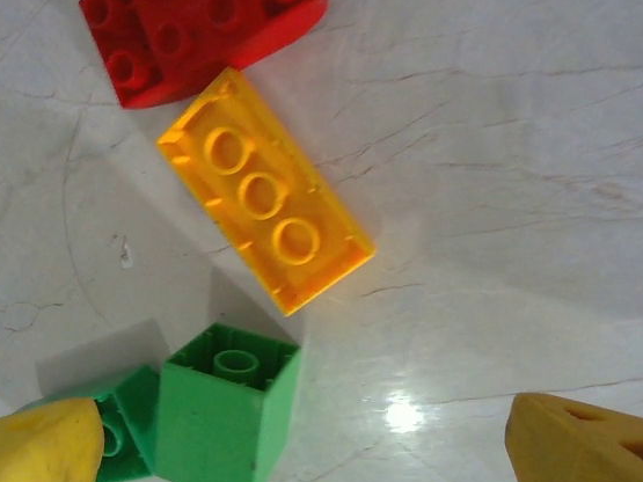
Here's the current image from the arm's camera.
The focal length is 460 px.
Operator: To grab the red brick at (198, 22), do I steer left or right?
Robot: left
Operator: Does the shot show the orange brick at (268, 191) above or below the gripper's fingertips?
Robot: Above
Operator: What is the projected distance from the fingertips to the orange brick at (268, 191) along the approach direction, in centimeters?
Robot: 5.5
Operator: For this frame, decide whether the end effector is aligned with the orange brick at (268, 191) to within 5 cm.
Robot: Yes
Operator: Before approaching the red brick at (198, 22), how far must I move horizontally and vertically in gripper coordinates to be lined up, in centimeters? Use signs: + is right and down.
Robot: [-2.6, -7.3]
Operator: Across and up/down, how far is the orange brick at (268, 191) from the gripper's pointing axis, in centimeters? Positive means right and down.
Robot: [-1.0, -3.0]
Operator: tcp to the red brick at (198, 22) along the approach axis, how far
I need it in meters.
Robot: 0.059
